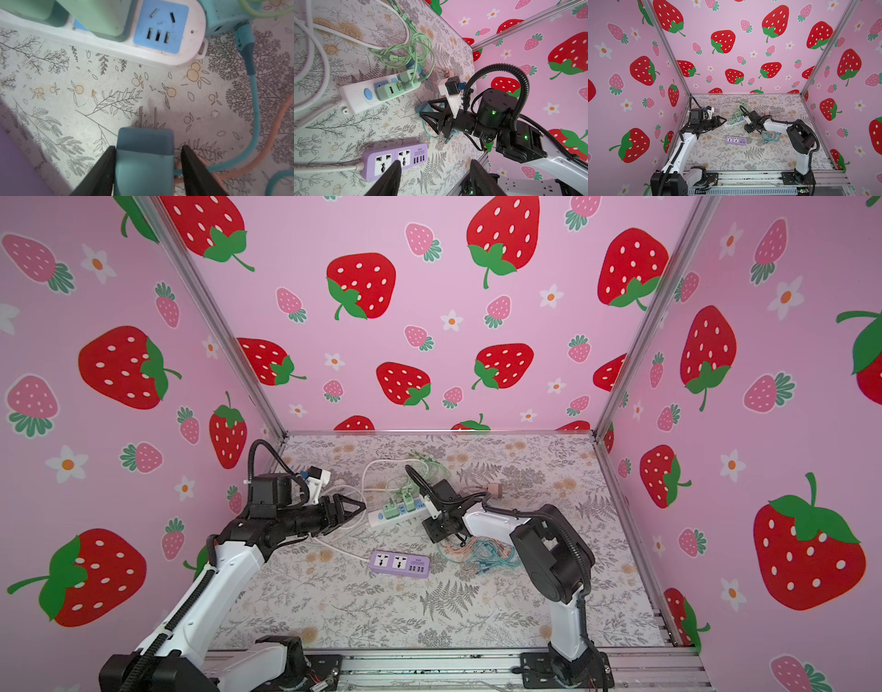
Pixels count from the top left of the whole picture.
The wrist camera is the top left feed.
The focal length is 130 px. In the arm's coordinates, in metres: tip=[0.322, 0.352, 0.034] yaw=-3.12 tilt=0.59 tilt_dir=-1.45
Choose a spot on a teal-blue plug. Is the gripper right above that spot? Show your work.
Teal-blue plug: pixel (144, 163)
Where the gripper would land: (149, 154)
Error right in the picture ≈ -0.003 m
Error up in the picture ≈ -0.001 m
Picture right, in the arm's axes = (cos(yaw), sin(yaw)) = (cos(-3.12), sin(-3.12)) = (-1.000, -0.022)
Picture up, in the arm's axes = (-sin(yaw), cos(yaw)) = (0.022, -1.000)
Move = error right × picture right + error up × picture up = -0.003 × (-1.000, -0.022) + (-0.001) × (0.022, -1.000) = (0.003, 0.001) m
Target = tip + move = (0.322, 0.352) + (0.003, 0.001) = (0.325, 0.353) m
Distance to move = √(0.003² + 0.001²) = 0.003 m
Lined up (within 0.02 m)? 0.003 < 0.02, so yes
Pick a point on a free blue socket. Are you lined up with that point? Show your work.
Free blue socket: pixel (160, 24)
Where the gripper would land: (149, 154)
Error right in the picture ≈ 0.009 m
Error up in the picture ≈ 0.088 m
Picture right, in the arm's axes = (cos(yaw), sin(yaw)) = (cos(-3.12), sin(-3.12)) = (-1.000, -0.022)
Picture up, in the arm's axes = (-sin(yaw), cos(yaw)) = (0.022, -1.000)
Move = error right × picture right + error up × picture up = 0.009 × (-1.000, -0.022) + 0.088 × (0.022, -1.000) = (-0.007, -0.088) m
Target = tip + move = (0.322, 0.352) + (-0.007, -0.088) = (0.315, 0.264) m
Distance to move = √((-0.007)² + (-0.088)²) = 0.088 m
Lined up (within 0.02 m)? 0.088 ≥ 0.02, so no
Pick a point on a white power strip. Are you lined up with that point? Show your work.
White power strip: pixel (106, 43)
Where the gripper would land: (149, 154)
Error right in the picture ≈ -0.031 m
Error up in the picture ≈ 0.077 m
Picture right, in the arm's axes = (cos(yaw), sin(yaw)) = (cos(-3.12), sin(-3.12)) = (-1.000, -0.022)
Picture up, in the arm's axes = (-sin(yaw), cos(yaw)) = (0.022, -1.000)
Move = error right × picture right + error up × picture up = -0.031 × (-1.000, -0.022) + 0.077 × (0.022, -1.000) = (0.033, -0.076) m
Target = tip + move = (0.322, 0.352) + (0.033, -0.076) = (0.355, 0.276) m
Distance to move = √(0.033² + (-0.076)²) = 0.083 m
Lined up (within 0.02 m)? 0.083 ≥ 0.02, so no
